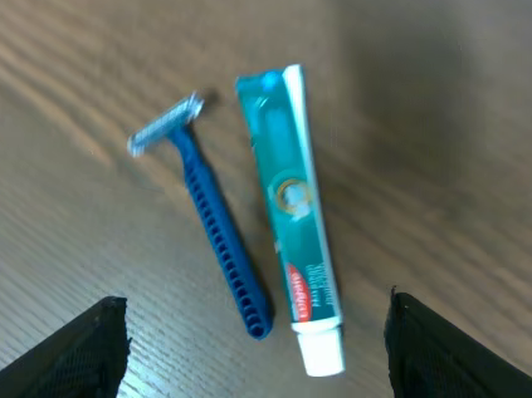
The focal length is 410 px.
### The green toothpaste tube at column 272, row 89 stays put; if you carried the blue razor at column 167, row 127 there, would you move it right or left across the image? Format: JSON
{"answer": "right"}

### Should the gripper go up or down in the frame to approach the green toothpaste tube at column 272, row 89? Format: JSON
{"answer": "up"}

